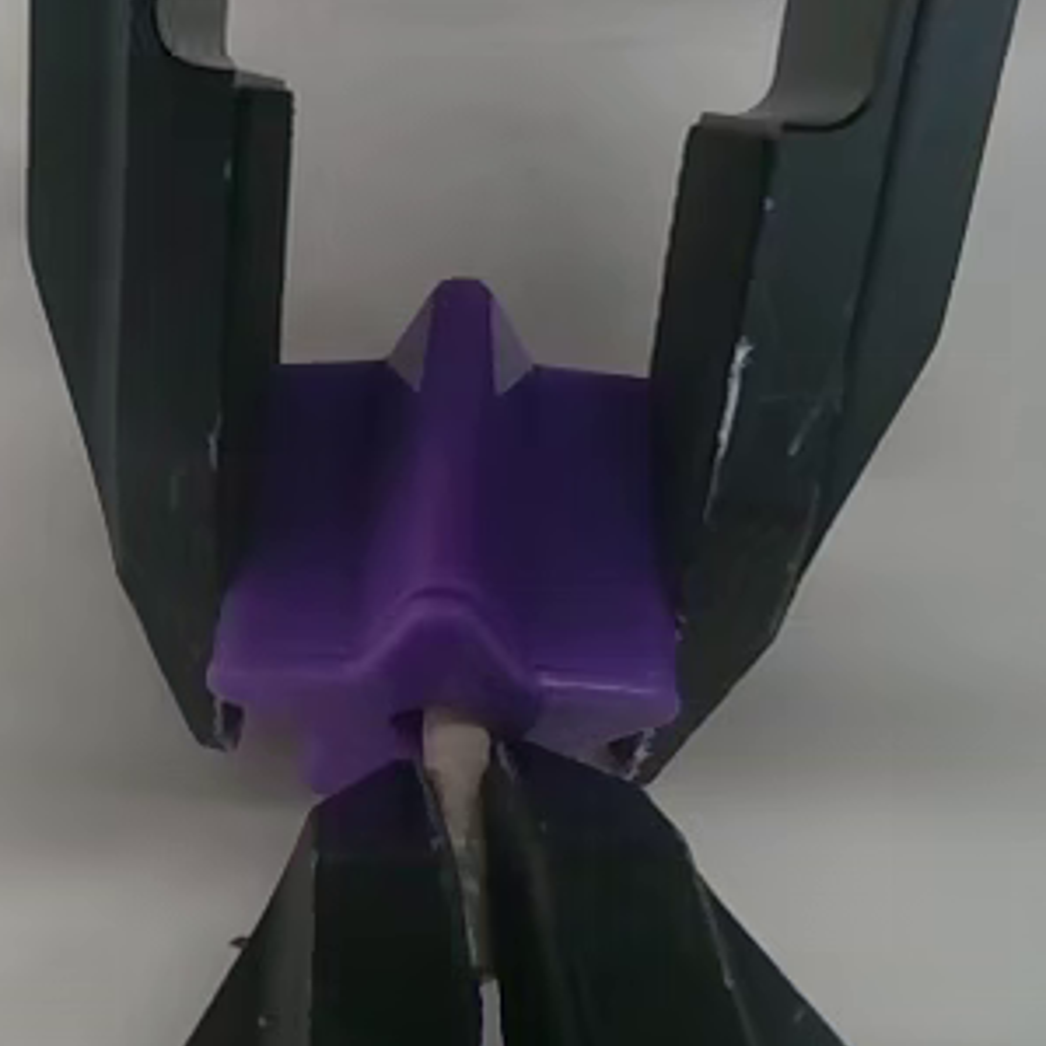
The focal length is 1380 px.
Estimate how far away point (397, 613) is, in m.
0.084
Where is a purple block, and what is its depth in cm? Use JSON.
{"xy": [453, 550], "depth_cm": 8.4}
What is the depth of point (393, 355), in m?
0.102
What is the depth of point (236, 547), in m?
0.092
